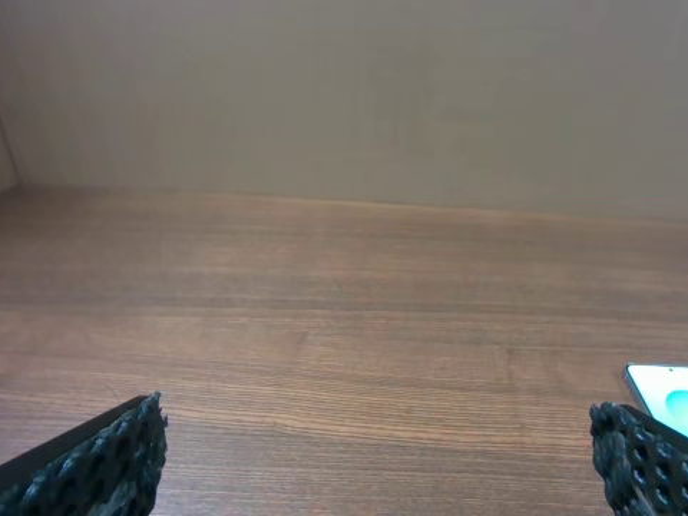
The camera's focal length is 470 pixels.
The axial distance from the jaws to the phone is 0.18 m.
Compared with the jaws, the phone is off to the right.
